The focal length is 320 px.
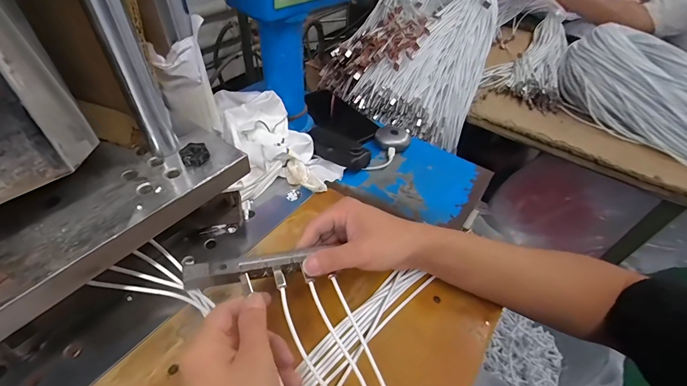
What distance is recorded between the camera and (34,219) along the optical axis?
9.60 inches

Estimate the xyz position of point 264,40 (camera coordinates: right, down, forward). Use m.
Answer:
(-0.105, -0.203, 0.429)

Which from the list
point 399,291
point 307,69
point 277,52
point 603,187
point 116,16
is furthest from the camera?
point 307,69

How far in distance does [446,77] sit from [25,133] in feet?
2.060

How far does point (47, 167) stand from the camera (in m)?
0.212

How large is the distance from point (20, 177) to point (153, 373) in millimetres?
188

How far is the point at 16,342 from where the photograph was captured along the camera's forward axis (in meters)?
0.283

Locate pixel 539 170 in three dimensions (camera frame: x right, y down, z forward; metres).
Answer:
(0.465, -0.053, 0.765)

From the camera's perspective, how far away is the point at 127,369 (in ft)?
0.914

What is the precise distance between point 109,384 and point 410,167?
1.385 ft

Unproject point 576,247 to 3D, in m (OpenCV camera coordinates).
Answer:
(0.556, 0.130, 0.770)

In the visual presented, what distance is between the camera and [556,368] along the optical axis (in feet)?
2.113

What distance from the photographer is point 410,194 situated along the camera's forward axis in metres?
0.452

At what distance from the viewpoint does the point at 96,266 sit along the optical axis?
0.239 meters

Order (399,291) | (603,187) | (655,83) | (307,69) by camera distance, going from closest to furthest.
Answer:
(399,291) < (655,83) < (603,187) < (307,69)

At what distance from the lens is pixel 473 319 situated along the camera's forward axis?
1.097 feet

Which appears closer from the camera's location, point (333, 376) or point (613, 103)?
point (333, 376)

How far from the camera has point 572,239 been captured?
0.773 metres

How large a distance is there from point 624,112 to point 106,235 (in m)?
0.829

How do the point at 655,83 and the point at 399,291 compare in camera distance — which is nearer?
the point at 399,291

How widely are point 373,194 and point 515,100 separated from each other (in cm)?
46.3

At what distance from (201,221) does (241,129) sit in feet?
0.490

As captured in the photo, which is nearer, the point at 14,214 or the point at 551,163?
the point at 14,214
